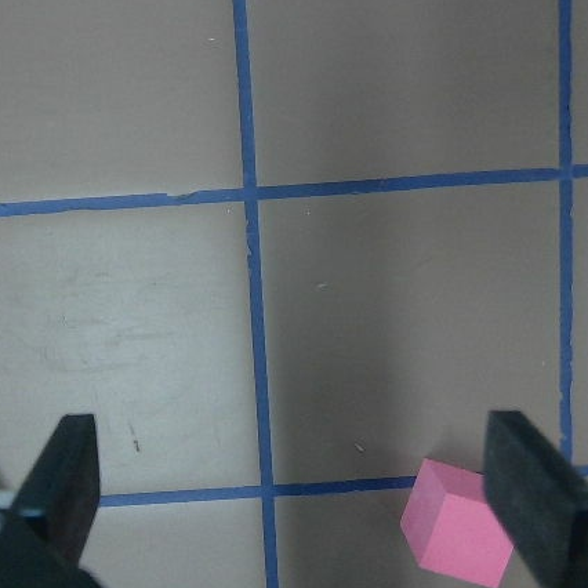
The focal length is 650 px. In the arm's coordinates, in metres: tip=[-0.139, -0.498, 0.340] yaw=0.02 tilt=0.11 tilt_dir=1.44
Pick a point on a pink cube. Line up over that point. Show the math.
Pink cube: at (456, 536)
Spot straight below the gripper: (262, 277)
Offset right in the picture ≈ 0.132 m
Offset up in the picture ≈ -0.179 m
Picture right, in the arm's axes = (cos(yaw), sin(yaw)) = (cos(0.02), sin(0.02)) = (1.000, 0.020)
Picture up, in the arm's axes = (-sin(yaw), cos(yaw)) = (-0.020, 1.000)
Move = offset right × picture right + offset up × picture up = 0.132 × (1.000, 0.020) + (-0.179) × (-0.020, 1.000) = (0.136, -0.176) m
Goal = tip + move = (-0.139, -0.498) + (0.136, -0.176) = (-0.003, -0.674) m
Distance to move = √(0.136² + (-0.176)²) = 0.222 m
Lined up already (within 0.02 m)? 0.222 ≥ 0.02, so no
